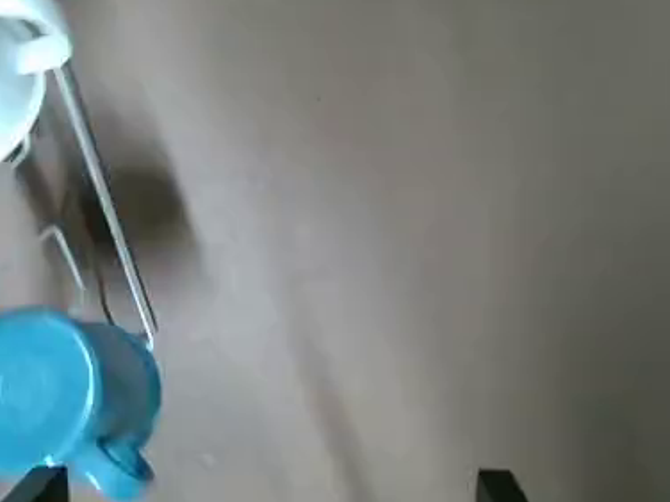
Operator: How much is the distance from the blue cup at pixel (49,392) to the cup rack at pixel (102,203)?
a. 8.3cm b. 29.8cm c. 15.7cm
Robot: c
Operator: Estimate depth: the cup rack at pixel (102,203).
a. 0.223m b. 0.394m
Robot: b
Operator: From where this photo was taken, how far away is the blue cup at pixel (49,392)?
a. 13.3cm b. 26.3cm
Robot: b
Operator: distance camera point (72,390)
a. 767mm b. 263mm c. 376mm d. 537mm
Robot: b
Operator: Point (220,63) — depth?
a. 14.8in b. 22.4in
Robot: a
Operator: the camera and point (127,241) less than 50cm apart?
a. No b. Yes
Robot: b
